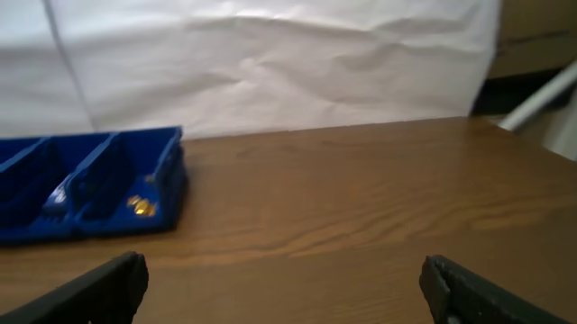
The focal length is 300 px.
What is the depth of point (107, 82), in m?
0.528
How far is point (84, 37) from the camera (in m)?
0.488
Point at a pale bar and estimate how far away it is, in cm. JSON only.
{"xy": [541, 101], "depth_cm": 76.3}
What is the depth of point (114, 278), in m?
0.079
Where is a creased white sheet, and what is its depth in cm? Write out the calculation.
Location: (271, 63)
Edges: (76, 69), (488, 69)
Size in pixels = 488 - 76 = 412 px
Actual size ~ 79.8 cm
Depth = focal length * actual size / size in pixels = 300 * 79.8 / 412 = 58.1 cm
